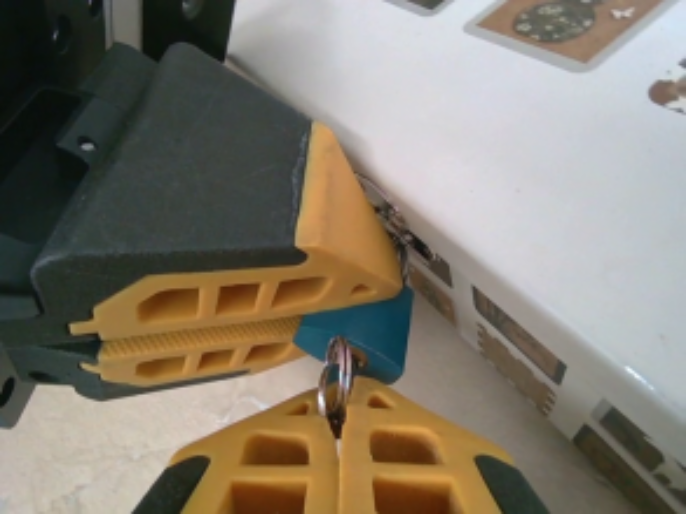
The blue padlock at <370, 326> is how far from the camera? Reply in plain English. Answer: The blue padlock at <370, 326> sits 92 mm from the camera.
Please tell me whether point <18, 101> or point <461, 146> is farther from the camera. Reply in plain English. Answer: Between point <461, 146> and point <18, 101>, the one that lies farther from the camera is point <461, 146>.
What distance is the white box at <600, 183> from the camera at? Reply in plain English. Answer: The camera sees the white box at <600, 183> at a depth of 85 mm.
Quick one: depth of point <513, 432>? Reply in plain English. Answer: The depth of point <513, 432> is 143 mm.
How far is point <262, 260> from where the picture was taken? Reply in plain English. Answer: Point <262, 260> is at a depth of 67 mm.
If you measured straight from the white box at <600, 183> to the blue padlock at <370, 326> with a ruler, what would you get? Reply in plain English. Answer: The distance from the white box at <600, 183> to the blue padlock at <370, 326> is 55 mm.
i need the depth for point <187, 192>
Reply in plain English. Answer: The distance between the lens and point <187, 192> is 65 mm.
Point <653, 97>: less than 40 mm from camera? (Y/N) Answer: N
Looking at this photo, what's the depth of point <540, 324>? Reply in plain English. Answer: Relative to the camera, point <540, 324> sits at a depth of 84 mm.
